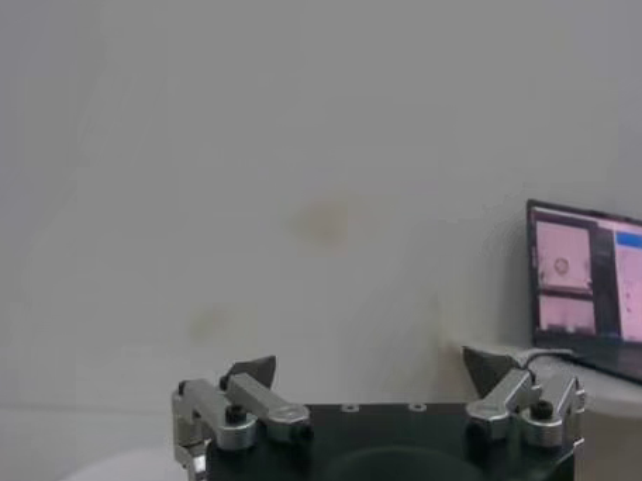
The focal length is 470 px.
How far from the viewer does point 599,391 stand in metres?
0.444

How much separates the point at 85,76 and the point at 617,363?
843mm

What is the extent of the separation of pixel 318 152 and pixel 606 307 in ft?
1.763

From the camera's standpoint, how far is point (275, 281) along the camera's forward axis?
73.1 centimetres

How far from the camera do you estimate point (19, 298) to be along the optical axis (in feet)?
2.228

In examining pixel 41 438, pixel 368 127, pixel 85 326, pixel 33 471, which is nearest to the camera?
pixel 33 471

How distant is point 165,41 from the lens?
72.5 centimetres

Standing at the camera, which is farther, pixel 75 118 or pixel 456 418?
pixel 75 118

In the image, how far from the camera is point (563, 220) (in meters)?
0.770

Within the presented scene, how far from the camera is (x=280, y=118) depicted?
742 millimetres

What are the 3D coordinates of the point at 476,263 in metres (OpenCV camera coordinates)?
(0.266, 0.040, 0.780)

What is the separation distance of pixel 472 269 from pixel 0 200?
719 millimetres

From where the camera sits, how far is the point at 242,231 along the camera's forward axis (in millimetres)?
727

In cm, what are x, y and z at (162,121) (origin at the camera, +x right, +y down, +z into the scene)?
(-23.5, -17.7, 71.8)

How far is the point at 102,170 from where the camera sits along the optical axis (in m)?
0.704

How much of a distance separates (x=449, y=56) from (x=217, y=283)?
0.538 m

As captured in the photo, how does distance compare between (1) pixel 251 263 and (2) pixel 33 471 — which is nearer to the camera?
(2) pixel 33 471

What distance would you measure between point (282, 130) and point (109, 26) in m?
0.291

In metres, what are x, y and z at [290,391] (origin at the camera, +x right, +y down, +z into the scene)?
(-0.046, 0.236, 0.726)

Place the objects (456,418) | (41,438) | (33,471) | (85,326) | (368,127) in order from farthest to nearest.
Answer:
(368,127), (85,326), (41,438), (33,471), (456,418)

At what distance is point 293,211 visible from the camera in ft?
2.425

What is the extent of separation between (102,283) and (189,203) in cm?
16.9

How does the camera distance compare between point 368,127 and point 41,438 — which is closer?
point 41,438
